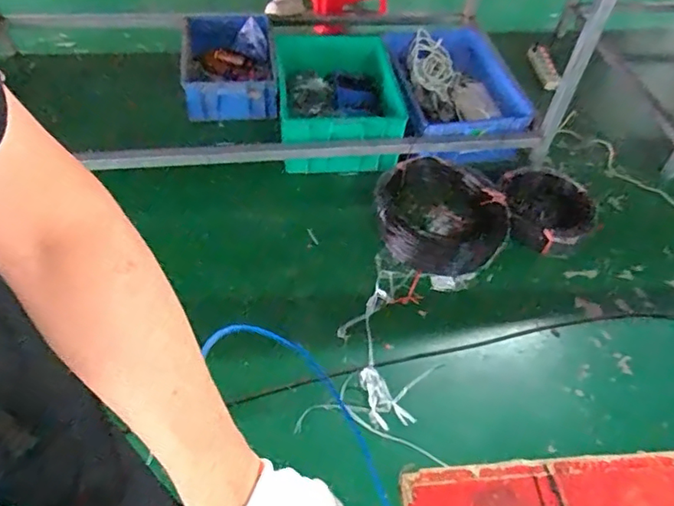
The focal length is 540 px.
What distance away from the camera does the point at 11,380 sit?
1.752 ft

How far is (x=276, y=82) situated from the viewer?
1.987 metres

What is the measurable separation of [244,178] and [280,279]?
0.410m

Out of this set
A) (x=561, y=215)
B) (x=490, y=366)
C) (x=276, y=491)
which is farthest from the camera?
(x=561, y=215)

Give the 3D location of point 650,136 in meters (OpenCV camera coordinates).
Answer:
(1.111, -0.414, 1.926)

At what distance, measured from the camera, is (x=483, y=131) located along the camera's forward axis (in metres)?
1.804

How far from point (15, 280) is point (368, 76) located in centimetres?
174.4

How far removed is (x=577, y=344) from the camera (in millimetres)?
1463

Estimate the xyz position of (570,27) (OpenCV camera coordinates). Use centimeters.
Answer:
(101.9, -98.3, 236.8)

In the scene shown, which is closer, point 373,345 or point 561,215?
point 373,345

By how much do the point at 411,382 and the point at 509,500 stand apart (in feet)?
2.842

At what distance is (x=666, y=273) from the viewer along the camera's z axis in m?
1.618

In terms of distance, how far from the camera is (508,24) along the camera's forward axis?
255.9 cm

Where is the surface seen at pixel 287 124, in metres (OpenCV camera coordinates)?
(-0.158, -0.411, 1.743)

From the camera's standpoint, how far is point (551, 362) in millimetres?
1430

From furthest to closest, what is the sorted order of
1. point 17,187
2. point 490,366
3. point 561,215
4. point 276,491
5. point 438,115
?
point 438,115 → point 561,215 → point 490,366 → point 276,491 → point 17,187

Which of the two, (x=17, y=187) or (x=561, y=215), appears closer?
(x=17, y=187)

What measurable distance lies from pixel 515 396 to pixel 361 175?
86.6 cm

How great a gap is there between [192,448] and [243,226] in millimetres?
1334

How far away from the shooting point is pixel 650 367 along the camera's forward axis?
140.6 centimetres

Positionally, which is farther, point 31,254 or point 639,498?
point 639,498

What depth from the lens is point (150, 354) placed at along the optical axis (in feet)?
1.226

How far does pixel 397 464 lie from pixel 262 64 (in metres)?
1.563
